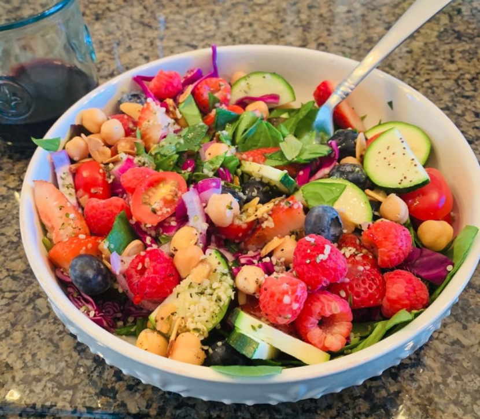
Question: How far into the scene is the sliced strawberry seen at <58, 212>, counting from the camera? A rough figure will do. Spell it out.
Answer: Three hundred twelve millimetres

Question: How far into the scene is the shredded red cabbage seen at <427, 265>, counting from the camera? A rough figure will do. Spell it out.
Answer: Two hundred ninety-five millimetres

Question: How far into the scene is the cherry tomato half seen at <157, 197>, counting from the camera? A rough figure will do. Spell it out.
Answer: Three hundred thirteen millimetres

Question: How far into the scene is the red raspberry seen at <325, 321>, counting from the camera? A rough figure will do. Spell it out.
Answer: Two hundred eighty-three millimetres

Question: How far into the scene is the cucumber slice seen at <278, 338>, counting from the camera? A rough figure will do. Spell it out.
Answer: Two hundred seventy-two millimetres

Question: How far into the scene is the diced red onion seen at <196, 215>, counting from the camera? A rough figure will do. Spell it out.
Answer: Three hundred eight millimetres

